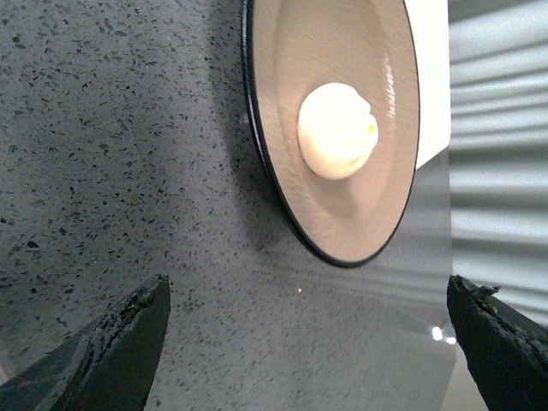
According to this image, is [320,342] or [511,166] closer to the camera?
[320,342]

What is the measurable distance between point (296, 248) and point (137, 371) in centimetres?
17.5

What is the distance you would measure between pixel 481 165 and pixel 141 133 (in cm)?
64.3

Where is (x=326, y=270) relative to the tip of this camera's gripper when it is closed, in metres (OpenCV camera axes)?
(0.036, 0.028, 0.184)

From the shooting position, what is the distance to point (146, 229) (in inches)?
6.12

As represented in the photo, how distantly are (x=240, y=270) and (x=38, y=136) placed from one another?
0.122 m

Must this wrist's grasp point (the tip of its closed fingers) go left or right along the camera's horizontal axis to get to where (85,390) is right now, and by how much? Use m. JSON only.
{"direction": "left", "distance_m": 0.043}

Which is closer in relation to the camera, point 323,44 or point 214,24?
point 214,24

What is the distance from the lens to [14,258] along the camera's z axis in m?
0.117

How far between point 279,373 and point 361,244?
10.7 cm

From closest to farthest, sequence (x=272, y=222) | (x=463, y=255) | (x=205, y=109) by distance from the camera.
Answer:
(x=205, y=109) < (x=272, y=222) < (x=463, y=255)

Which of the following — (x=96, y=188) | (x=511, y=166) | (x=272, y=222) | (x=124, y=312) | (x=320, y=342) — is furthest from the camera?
(x=511, y=166)

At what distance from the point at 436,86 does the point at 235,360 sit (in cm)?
51.3

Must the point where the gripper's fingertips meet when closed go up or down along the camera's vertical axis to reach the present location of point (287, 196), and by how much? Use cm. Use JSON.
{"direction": "up", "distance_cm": 2.9}

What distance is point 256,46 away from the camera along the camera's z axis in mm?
140

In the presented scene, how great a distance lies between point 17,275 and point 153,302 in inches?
2.64

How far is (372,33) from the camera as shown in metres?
0.268

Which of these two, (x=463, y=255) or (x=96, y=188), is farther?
(x=463, y=255)

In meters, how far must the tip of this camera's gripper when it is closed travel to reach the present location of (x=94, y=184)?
0.094

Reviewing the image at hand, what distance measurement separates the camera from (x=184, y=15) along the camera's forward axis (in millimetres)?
168

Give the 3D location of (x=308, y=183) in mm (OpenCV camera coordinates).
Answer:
(21, -16, 211)

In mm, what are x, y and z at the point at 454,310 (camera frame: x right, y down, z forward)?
(52, 29, 97)

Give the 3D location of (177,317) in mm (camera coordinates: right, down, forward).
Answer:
(-48, 54, 170)

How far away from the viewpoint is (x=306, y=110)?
0.200 m

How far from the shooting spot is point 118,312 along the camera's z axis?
78 millimetres

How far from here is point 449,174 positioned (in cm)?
65.1

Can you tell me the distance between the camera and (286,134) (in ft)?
0.645
